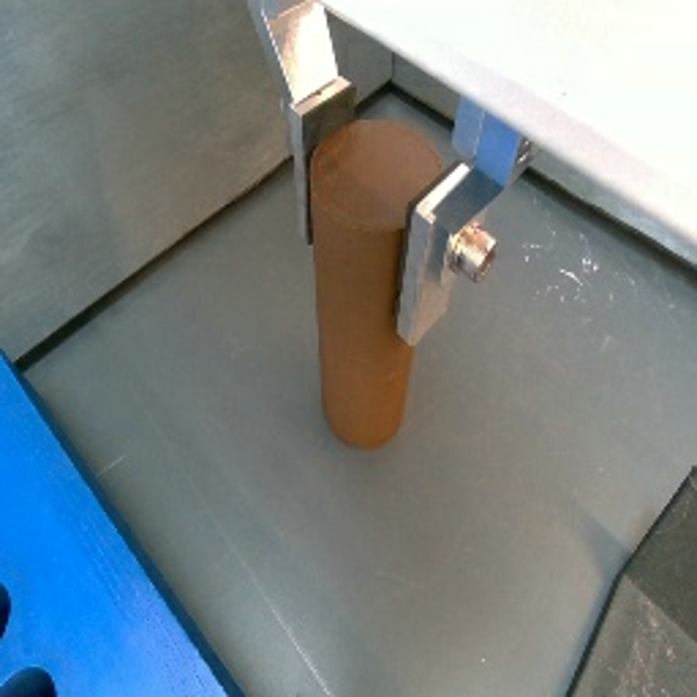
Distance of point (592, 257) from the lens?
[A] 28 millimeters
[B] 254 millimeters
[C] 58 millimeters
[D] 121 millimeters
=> B
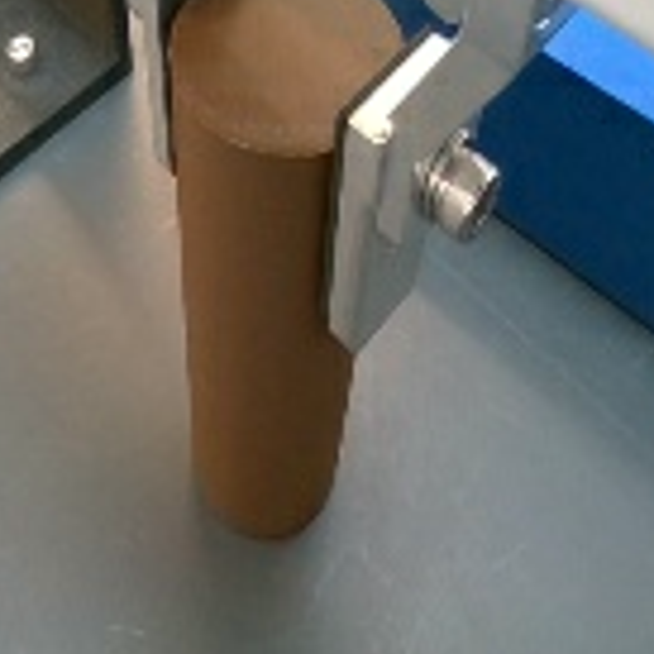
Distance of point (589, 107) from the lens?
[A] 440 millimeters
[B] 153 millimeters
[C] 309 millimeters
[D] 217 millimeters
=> D
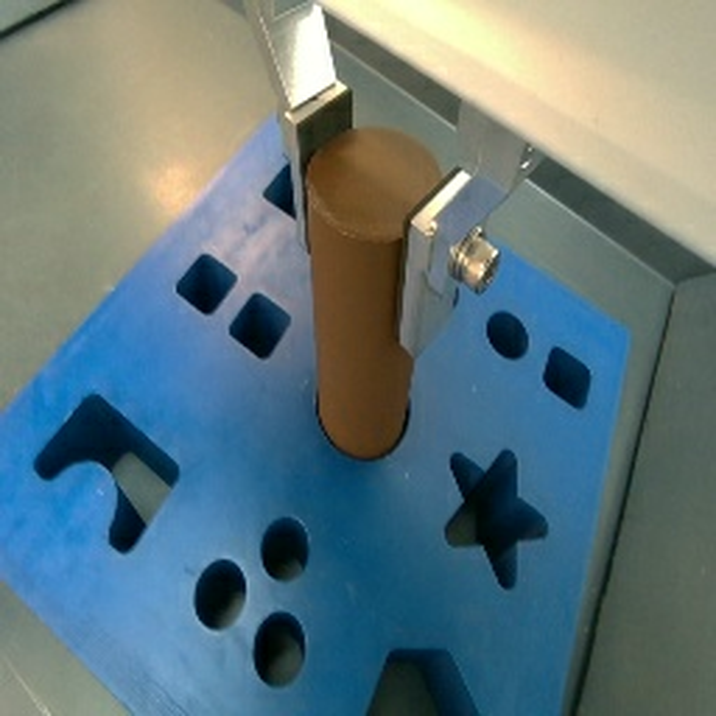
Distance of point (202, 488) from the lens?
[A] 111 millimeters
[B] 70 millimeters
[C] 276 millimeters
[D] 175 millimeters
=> D
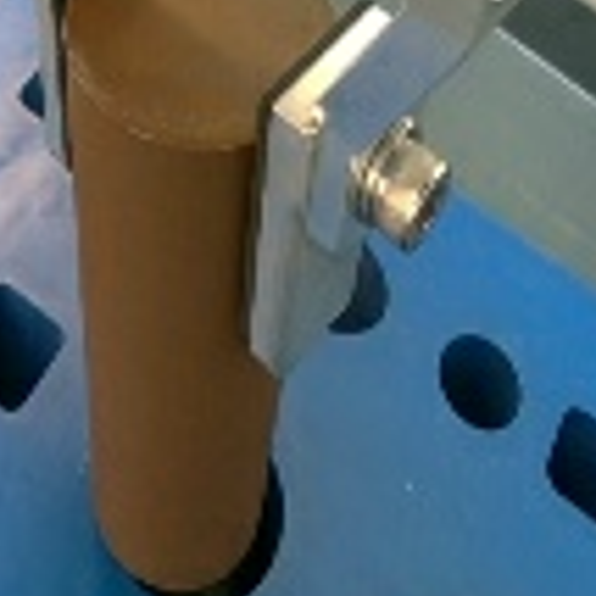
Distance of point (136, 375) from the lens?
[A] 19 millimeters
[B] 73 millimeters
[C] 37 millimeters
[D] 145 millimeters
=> D
